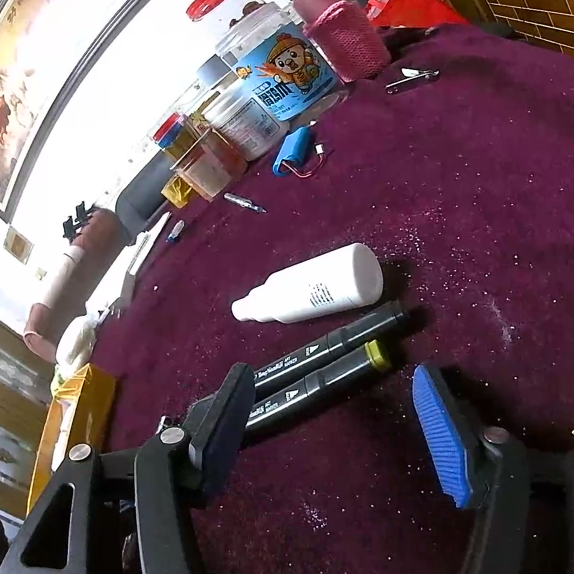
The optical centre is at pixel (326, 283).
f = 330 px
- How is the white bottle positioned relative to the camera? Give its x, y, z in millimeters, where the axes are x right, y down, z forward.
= (6, -4, 145)
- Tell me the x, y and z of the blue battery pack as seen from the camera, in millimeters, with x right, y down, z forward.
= (-35, -148, 321)
